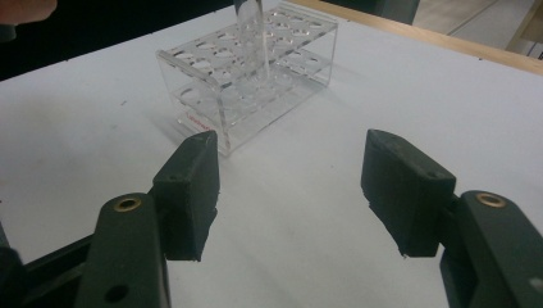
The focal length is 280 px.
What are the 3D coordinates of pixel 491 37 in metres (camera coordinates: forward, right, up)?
(1.957, 1.557, 0.820)

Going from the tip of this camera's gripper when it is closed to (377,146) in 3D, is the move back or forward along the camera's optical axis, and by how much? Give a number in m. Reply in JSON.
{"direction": "back", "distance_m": 0.019}

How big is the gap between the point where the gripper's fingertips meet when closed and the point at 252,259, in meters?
0.094

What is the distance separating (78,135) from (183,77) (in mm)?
122

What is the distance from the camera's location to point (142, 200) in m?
0.072

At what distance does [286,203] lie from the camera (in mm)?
210

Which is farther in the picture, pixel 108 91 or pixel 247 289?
pixel 108 91

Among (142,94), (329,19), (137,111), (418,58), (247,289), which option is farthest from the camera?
(418,58)

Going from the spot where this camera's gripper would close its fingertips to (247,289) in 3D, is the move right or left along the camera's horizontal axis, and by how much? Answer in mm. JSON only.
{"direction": "left", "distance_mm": 23}

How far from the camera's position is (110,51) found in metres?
0.396

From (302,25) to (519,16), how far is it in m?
2.938

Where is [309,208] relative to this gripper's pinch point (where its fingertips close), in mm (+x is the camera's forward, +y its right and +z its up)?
(94, 19, -34)

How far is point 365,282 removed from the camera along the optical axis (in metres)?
0.168

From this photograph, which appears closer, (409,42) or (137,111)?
(137,111)

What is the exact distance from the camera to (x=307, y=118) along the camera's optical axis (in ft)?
0.914

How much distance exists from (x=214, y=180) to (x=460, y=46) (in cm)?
48.4

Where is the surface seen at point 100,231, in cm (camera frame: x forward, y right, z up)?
(6.2, -3.8, -1.7)

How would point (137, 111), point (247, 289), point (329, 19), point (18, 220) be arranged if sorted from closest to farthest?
point (247, 289), point (18, 220), point (329, 19), point (137, 111)

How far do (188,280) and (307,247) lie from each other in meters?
0.078

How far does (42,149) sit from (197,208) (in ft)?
0.864

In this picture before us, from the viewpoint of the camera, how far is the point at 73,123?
284 millimetres

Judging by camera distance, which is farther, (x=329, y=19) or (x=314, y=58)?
(x=314, y=58)

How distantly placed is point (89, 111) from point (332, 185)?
10.49 inches

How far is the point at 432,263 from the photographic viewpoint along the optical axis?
17.5 centimetres

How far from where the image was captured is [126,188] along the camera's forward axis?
22.3 centimetres

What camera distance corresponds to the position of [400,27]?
0.479 metres

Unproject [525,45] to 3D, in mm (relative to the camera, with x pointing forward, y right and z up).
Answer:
(1184, 1086, 462)
